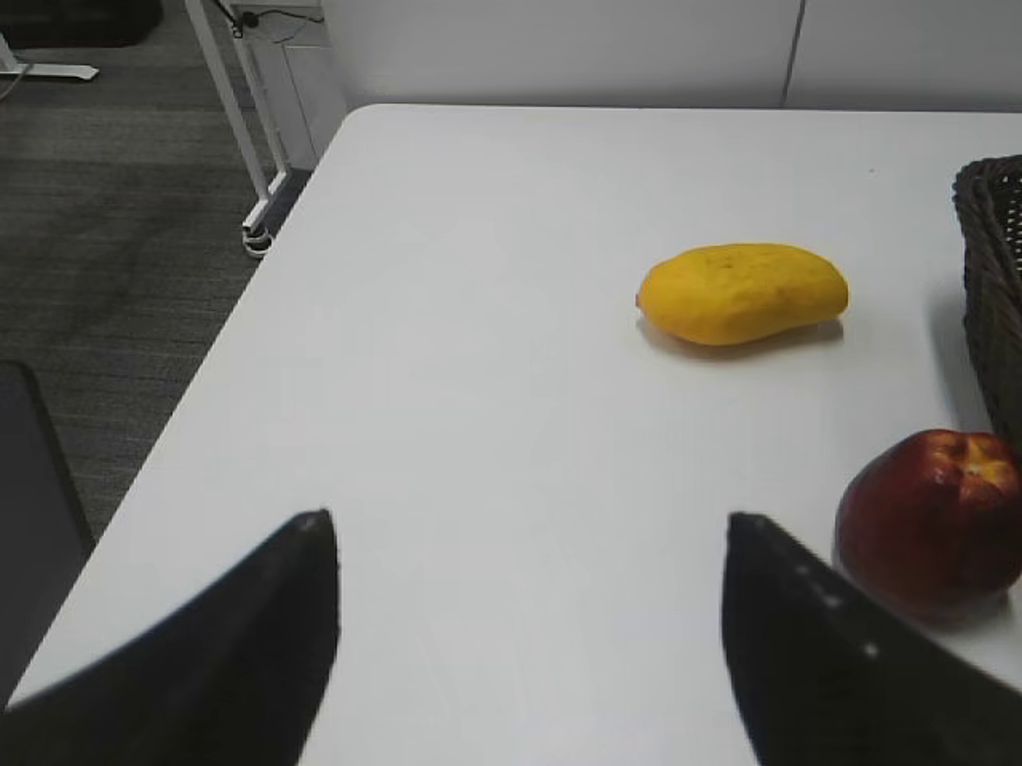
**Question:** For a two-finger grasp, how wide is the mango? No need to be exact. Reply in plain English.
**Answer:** Looks like 62 mm.

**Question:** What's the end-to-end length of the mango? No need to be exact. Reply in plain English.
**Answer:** Roughly 121 mm at its longest.

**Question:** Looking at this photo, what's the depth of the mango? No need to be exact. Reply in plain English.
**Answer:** It's roughly 442 mm from the lens.

